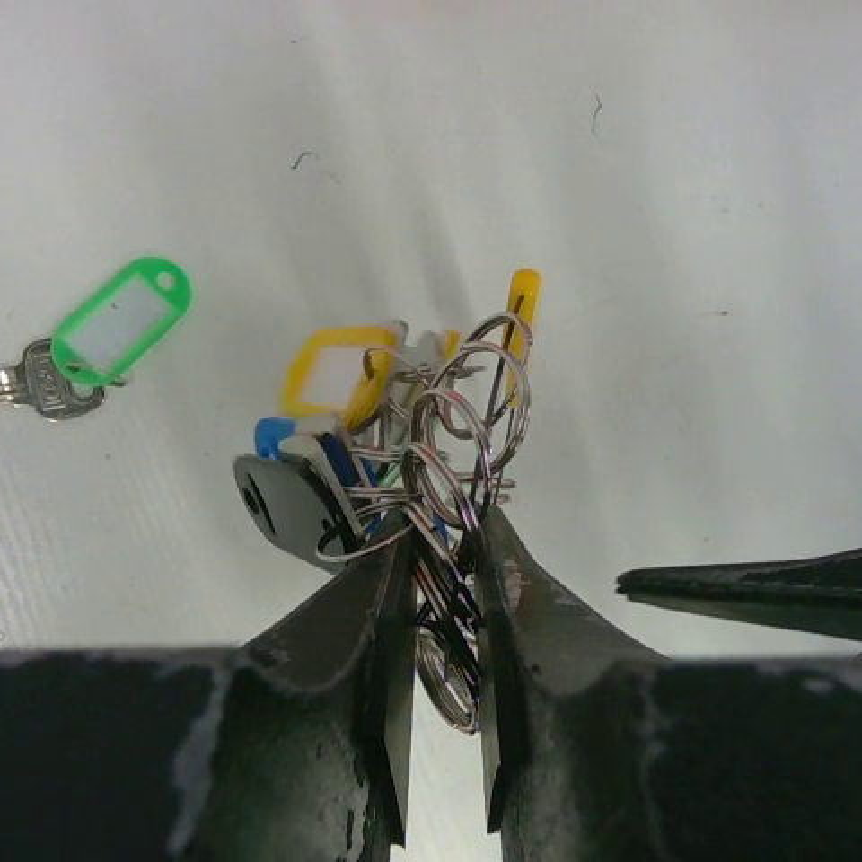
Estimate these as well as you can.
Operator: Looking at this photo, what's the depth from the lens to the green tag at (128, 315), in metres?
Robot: 0.219 meters
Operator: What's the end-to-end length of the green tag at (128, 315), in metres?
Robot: 0.048 meters
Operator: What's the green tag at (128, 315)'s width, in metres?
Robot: 0.023 meters
